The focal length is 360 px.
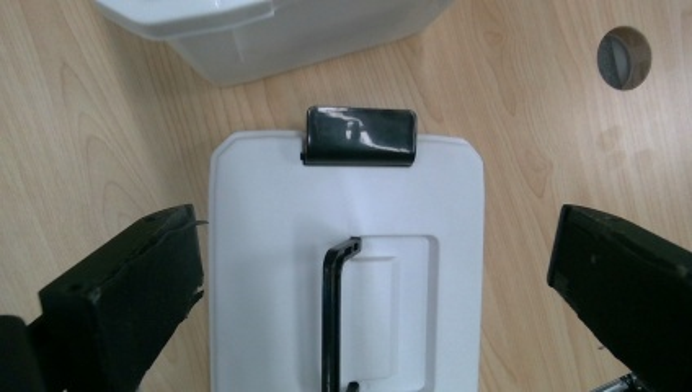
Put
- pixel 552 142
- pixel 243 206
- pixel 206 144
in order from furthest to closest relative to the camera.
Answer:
pixel 552 142, pixel 206 144, pixel 243 206

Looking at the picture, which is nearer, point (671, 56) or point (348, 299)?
point (348, 299)

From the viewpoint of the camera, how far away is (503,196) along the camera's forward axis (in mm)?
266

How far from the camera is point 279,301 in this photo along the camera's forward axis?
21.8cm

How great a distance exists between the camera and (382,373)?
23.4cm

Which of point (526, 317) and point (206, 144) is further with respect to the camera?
point (526, 317)

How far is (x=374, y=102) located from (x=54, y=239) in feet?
0.732

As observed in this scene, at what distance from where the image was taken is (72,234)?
0.724ft

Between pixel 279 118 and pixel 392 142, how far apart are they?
8.0 centimetres

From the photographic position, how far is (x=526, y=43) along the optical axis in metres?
0.262

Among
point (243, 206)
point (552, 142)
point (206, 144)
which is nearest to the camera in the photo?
point (243, 206)

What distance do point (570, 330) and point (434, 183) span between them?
176 mm

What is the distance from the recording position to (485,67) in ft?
0.846

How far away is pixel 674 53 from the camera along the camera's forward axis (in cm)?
28.3

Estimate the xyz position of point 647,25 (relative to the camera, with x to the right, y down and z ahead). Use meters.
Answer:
(0.237, -0.134, 0.277)

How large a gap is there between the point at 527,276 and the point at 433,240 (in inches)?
3.86

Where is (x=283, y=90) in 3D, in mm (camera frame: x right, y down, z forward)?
(-41, -70, 236)

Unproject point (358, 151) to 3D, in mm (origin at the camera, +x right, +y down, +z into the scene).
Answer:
(7, -26, 204)

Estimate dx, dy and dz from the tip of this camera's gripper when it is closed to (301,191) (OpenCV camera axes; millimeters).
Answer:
(-35, -9, 102)

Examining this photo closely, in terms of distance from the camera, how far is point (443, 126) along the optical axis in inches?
10.04

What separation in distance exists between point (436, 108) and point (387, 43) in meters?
0.057

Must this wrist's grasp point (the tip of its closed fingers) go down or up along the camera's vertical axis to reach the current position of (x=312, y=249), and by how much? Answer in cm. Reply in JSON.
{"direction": "down", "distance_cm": 2.6}

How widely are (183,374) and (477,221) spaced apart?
0.726 feet

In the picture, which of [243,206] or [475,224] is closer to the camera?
[243,206]

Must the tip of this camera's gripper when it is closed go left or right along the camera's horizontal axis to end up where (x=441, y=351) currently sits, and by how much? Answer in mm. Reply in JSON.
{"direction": "right", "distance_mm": 55}

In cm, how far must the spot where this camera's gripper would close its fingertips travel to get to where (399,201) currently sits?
11.5

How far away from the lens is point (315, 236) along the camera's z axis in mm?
218
